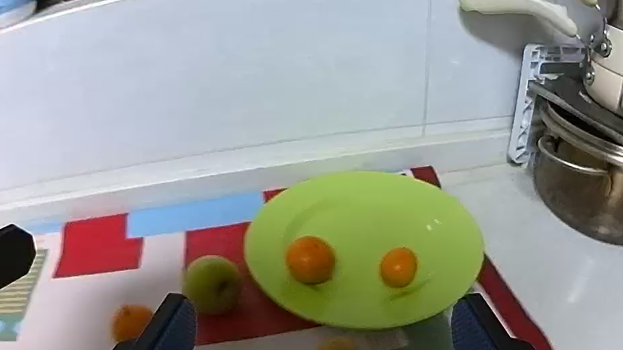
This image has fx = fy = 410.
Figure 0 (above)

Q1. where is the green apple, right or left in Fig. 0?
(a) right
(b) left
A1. b

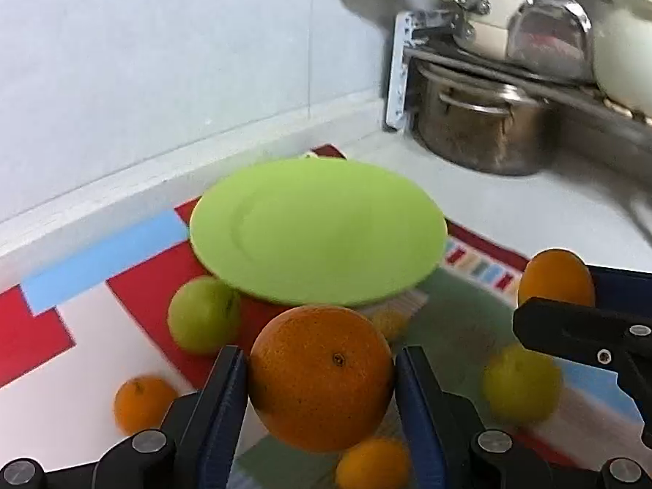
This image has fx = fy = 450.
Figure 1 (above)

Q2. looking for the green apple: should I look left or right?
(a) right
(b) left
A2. b

